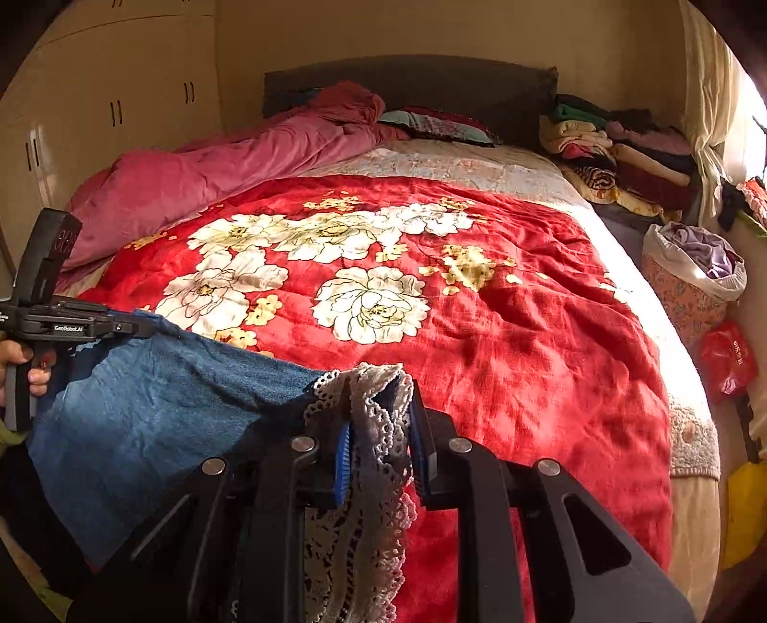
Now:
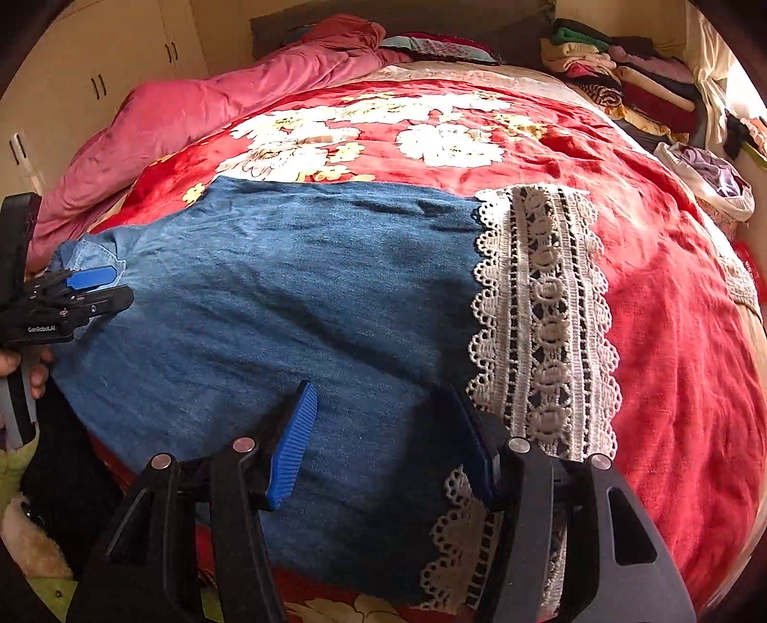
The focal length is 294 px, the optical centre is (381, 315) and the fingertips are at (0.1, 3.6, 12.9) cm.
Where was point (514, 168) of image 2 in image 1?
[424, 348]
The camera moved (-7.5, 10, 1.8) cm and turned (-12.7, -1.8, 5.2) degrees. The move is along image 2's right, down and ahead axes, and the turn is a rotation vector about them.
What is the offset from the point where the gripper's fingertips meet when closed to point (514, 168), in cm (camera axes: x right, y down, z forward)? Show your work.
Match in image 1: (424, 348)
Lens distortion: too large to triangulate
Depth ~ 21.2 cm
Right of the camera ~ 11.5 cm
Down from the camera ~ -12.6 cm
Offset = (right, down, depth) - fingertips = (11.5, -12.6, 21.2) - (0.1, 3.6, 12.9) = (11.4, -16.2, 8.3) cm
Would the fingertips close on that exact spot? no
